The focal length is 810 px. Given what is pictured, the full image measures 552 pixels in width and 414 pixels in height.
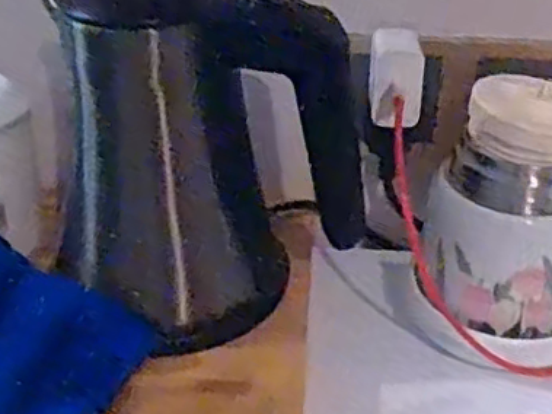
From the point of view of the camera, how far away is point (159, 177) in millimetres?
463

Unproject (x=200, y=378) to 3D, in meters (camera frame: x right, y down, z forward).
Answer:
(-0.041, 0.093, 0.441)

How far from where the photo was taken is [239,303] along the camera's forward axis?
486 mm

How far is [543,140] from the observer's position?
0.44 m

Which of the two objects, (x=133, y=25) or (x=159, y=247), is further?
(x=159, y=247)

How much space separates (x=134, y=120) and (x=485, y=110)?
192 millimetres

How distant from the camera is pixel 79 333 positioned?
468 millimetres

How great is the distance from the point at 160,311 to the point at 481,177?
0.20 metres

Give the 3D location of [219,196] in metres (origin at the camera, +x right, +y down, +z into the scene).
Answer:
(-0.033, -0.006, 0.472)

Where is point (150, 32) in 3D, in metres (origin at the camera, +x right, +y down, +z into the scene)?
(-0.065, -0.090, 0.418)

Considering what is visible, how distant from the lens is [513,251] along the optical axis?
1.540 feet

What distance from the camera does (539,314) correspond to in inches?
18.77

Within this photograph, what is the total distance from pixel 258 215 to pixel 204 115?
0.232 feet

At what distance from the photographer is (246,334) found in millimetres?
486

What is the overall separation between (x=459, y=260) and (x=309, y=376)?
0.363ft

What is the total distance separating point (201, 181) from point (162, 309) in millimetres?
80

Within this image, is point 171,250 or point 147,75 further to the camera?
point 171,250

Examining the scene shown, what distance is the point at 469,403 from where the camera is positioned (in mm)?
475

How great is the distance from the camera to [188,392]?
0.44 meters

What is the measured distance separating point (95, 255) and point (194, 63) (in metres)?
0.14

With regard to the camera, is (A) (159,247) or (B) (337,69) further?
(A) (159,247)
